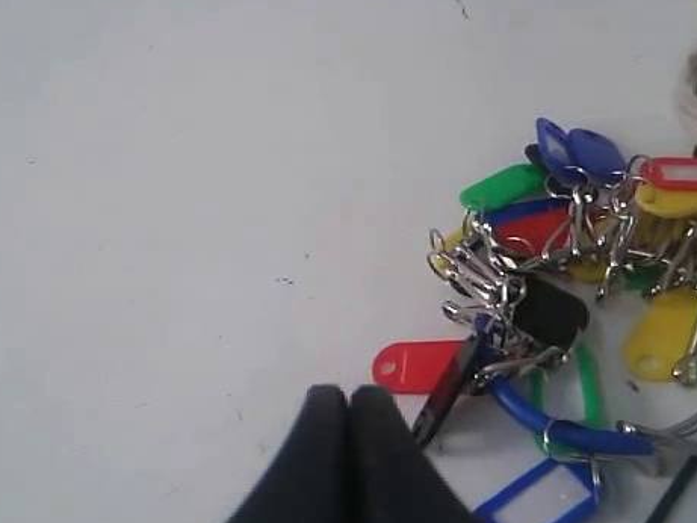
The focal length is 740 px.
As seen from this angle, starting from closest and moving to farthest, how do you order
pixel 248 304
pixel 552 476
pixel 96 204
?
pixel 552 476 → pixel 248 304 → pixel 96 204

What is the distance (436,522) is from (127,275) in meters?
0.299

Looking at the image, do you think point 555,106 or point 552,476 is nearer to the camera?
point 552,476

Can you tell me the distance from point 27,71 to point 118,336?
0.291 meters

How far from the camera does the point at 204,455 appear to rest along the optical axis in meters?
0.277

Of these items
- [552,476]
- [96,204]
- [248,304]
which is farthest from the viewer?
[96,204]

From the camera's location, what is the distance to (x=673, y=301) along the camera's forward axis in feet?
0.878

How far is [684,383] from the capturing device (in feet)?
0.828

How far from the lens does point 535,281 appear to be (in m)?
0.280

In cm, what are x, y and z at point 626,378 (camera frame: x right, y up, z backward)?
(9.5, -4.0, -25.9)

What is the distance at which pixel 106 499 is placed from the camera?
27.5 centimetres

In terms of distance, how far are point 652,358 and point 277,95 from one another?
0.858 ft

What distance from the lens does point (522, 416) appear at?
0.243 metres

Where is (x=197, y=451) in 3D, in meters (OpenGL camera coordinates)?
(-0.056, -0.071, -0.280)

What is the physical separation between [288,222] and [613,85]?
0.175 meters

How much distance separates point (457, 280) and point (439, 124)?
0.117m

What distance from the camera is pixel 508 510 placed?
236 mm

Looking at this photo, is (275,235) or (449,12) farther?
(449,12)

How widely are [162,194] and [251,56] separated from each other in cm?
12.9

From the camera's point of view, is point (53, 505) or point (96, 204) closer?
point (53, 505)

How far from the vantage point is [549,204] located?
1.014 feet

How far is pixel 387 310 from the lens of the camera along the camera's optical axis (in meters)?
0.304

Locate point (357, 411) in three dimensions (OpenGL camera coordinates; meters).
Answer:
(0.001, -0.021, -0.105)
